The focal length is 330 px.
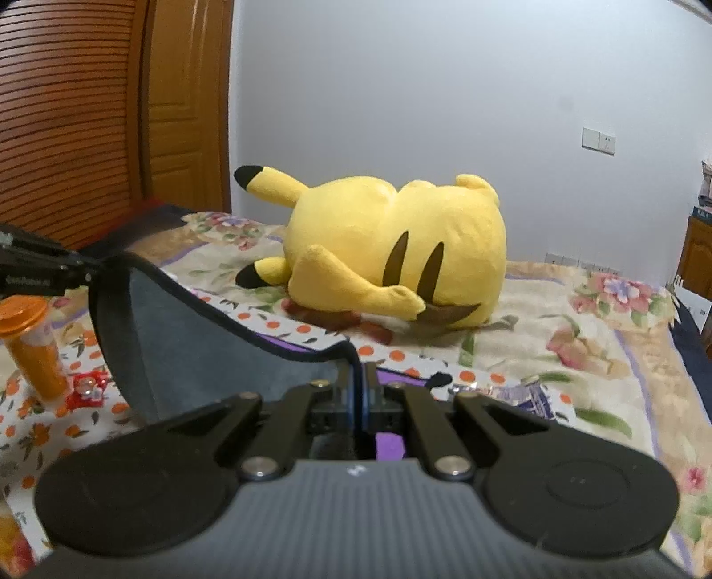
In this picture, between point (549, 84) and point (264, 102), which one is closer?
point (549, 84)

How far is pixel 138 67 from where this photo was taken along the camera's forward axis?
64.5 centimetres

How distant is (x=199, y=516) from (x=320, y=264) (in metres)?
0.41

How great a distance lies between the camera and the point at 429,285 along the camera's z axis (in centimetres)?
47.4

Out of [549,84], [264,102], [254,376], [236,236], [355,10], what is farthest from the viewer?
[264,102]

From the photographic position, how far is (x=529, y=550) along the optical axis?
31mm

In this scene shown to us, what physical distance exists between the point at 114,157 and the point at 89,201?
0.497 feet

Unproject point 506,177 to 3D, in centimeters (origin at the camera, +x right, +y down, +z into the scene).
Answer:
(66.8, -51.6, 131.3)

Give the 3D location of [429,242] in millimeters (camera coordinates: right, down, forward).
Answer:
(104, -74, 469)

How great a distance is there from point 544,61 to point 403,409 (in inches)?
63.77

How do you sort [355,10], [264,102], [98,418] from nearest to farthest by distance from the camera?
[98,418] → [355,10] → [264,102]

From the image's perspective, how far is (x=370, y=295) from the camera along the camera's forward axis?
0.46m

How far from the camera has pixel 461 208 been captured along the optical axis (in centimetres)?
46.0

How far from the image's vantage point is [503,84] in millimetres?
1138

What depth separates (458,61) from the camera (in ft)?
3.83

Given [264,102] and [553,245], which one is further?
[264,102]

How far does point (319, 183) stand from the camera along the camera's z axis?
168.2cm

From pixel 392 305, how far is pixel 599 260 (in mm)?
1374

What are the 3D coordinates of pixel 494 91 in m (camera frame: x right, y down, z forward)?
(0.607, -0.893, 1.169)

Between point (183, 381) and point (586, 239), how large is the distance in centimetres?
161.9

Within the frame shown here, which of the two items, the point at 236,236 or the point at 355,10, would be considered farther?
the point at 355,10

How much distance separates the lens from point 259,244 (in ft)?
2.80
